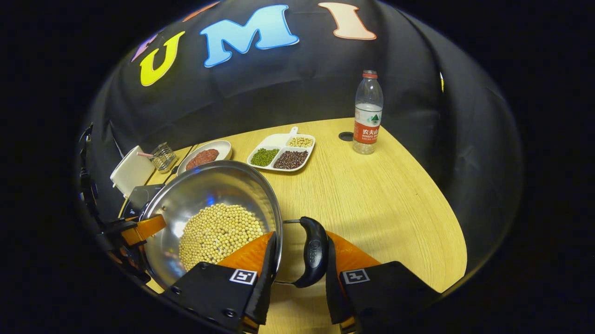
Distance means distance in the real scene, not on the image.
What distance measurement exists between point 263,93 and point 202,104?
10.50 inches

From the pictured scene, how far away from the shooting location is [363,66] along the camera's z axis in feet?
1.24

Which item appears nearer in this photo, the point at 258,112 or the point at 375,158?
the point at 375,158

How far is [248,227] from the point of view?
19.1 cm

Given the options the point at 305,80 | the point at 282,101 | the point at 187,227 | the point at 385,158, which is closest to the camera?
the point at 187,227

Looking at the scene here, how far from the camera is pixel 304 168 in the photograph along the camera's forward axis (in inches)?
13.42

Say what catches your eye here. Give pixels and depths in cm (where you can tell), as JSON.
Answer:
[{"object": "pot", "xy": [214, 185], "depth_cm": 23.1}, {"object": "water bottle", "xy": [367, 113]}, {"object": "wooden table", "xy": [386, 199], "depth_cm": 23.5}]

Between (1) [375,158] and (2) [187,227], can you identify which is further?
(1) [375,158]

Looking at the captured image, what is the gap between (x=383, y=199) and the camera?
0.24m

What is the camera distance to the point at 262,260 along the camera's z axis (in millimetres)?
84

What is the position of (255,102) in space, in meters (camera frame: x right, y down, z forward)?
(-0.162, -0.290, 0.489)

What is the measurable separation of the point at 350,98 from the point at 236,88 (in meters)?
0.43

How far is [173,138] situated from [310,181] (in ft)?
2.46

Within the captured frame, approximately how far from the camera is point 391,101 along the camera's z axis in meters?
0.46

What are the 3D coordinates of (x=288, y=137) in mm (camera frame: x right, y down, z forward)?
(-30, -111, 431)

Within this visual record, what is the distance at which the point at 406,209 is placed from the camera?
8.12 inches

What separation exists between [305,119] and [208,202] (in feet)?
1.53

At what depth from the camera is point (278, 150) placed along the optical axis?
0.39m
